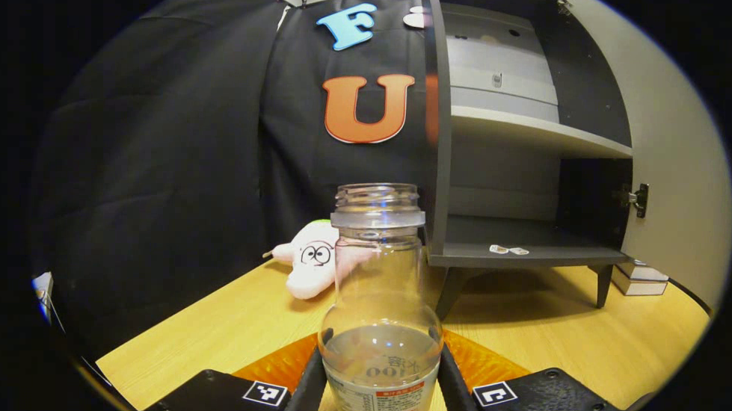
whats closer to the camera the cabinet located at (509, 180) or the counter located at (570, 336) The counter.
Distance from the cabinet located at (509, 180) to the spot at (496, 195) (mm)? 52mm.
From where this photo was taken, how far away is the spot at (412, 399) (mm)? 76mm.
